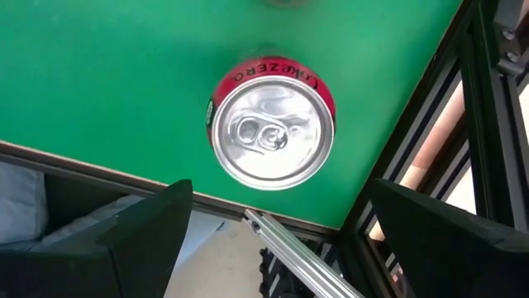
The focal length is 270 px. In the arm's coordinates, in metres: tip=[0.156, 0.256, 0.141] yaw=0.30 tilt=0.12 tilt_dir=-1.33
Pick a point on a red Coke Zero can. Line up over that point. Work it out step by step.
Red Coke Zero can: at (271, 122)
Going straight down, the gripper lands at: (284, 163)
Offset right in the picture ≈ -0.006 m
Offset up in the picture ≈ 0.020 m
Picture right, in the arm's axes = (cos(yaw), sin(yaw)) = (cos(0.30), sin(0.30)) = (0.955, 0.296)
Picture up, in the arm's axes = (-sin(yaw), cos(yaw)) = (-0.296, 0.955)
Move = offset right × picture right + offset up × picture up = -0.006 × (0.955, 0.296) + 0.020 × (-0.296, 0.955) = (-0.012, 0.017) m
New position = tip + move = (0.156, 0.256) + (-0.012, 0.017) = (0.144, 0.273) m
Distance to move = √((-0.012)² + 0.017²) = 0.021 m
Lined up before the move (within 0.02 m)? 0.021 ≥ 0.02, so no
